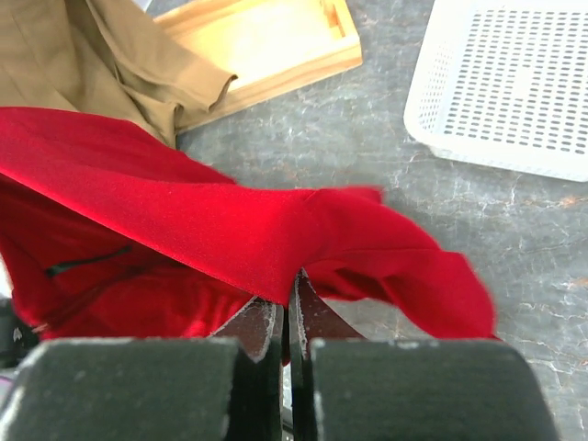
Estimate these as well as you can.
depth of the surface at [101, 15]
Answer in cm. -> The distance between the lens and the surface at [101, 15] is 51.7 cm.
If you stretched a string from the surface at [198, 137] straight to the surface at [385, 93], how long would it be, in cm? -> Measured in 3D, the distance from the surface at [198, 137] to the surface at [385, 93] is 32.0 cm.
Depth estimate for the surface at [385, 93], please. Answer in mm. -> The surface at [385, 93] has a depth from the camera of 557 mm.
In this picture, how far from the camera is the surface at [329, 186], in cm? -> The camera is separated from the surface at [329, 186] by 53.2 cm.
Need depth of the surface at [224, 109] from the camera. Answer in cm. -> The range from the camera to the surface at [224, 109] is 60.9 cm.
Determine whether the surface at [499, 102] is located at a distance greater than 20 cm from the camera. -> Yes.
